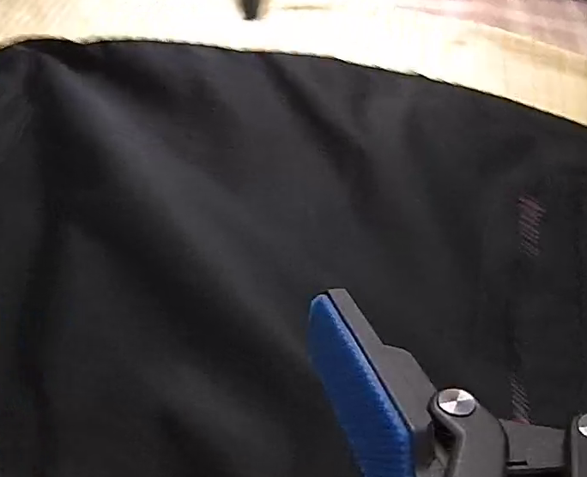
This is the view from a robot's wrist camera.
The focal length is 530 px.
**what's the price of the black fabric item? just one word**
unknown

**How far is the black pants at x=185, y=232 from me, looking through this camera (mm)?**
223

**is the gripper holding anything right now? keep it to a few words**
nothing that i can see

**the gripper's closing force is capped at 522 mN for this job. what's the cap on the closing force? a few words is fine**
522 mN

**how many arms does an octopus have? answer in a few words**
eight arms

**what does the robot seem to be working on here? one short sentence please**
it seems to be handling or folding a piece of dark clothing laid out on a surface.

